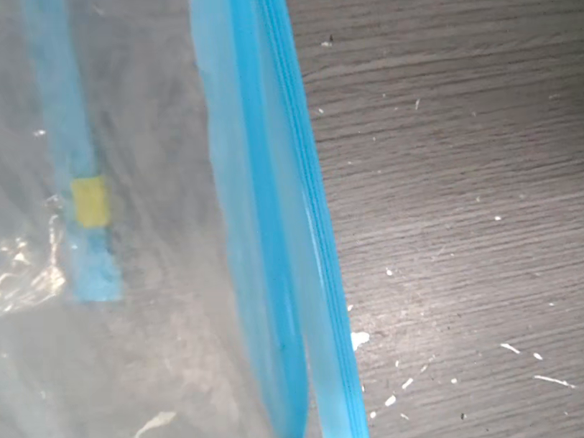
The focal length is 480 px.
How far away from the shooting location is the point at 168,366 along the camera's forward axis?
0.16 meters

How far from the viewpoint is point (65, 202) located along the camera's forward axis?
13.9 cm

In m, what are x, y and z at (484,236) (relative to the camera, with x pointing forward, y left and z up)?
(0.173, -0.068, -0.006)

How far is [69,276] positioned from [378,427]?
120mm

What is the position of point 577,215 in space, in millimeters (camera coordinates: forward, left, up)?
(179, -105, 1)

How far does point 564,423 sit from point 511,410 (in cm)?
2.6

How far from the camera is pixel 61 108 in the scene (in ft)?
0.44

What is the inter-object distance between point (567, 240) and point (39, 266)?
18.0 centimetres

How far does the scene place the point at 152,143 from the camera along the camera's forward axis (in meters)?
0.14

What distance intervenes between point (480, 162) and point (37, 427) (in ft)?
0.55

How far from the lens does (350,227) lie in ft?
0.53

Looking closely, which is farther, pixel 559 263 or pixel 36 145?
pixel 559 263

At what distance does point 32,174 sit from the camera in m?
0.14

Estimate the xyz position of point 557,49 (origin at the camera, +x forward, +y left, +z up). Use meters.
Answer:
(0.164, -0.089, 0.053)

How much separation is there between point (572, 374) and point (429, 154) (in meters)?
0.11

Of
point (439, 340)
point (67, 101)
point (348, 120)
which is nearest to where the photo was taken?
point (67, 101)

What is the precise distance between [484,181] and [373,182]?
40 millimetres

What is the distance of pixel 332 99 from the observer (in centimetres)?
15.1

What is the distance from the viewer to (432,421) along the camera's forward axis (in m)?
0.18

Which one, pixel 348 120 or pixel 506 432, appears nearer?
pixel 348 120

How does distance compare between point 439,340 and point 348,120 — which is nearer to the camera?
point 348,120

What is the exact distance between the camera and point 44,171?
0.445 ft

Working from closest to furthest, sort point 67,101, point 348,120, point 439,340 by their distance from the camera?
point 67,101 → point 348,120 → point 439,340
